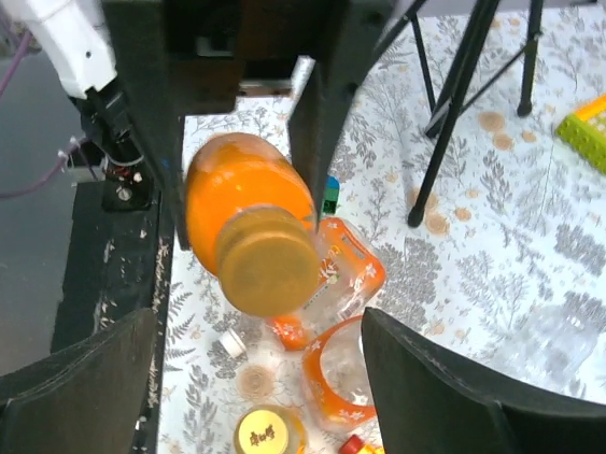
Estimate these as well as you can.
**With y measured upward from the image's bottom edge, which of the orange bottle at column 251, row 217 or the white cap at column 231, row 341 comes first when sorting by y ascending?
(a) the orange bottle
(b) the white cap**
b

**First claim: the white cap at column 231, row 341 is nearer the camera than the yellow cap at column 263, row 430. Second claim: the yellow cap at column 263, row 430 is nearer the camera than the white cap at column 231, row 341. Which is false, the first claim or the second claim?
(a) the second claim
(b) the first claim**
b

